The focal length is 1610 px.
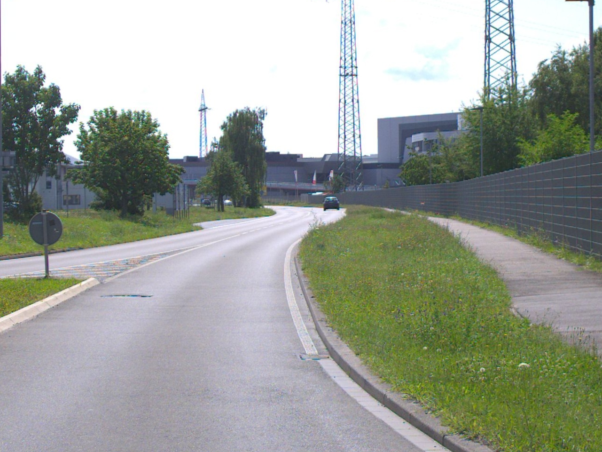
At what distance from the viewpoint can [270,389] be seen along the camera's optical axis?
13197mm

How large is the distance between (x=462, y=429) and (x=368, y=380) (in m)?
3.61

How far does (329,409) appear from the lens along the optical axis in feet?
38.8

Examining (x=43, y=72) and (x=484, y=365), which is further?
(x=43, y=72)

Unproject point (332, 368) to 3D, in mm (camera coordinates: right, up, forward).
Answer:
(289, -1298, 14851)

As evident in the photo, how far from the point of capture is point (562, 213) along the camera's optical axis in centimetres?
3851

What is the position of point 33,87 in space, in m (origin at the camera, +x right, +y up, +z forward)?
(-11.06, 5.68, 66.32)

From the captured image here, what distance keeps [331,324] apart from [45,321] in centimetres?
362

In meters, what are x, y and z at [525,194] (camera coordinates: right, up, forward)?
(7.14, 0.99, 51.38)

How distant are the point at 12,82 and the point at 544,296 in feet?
152

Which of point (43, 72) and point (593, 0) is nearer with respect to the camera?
point (593, 0)

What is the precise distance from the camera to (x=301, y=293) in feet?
83.8

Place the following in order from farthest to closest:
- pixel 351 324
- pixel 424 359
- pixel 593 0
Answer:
pixel 593 0, pixel 351 324, pixel 424 359

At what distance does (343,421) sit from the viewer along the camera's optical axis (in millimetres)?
11219

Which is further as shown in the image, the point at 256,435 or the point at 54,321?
the point at 54,321

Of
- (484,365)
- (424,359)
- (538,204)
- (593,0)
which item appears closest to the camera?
(484,365)

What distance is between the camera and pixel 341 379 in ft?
45.3

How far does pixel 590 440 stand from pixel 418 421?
72.7 inches

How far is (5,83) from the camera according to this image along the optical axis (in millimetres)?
65960

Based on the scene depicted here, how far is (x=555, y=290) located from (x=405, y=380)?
1161cm

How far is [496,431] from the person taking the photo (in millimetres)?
9802

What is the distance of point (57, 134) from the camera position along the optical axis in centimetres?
6664

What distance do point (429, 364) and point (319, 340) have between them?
4.64 meters
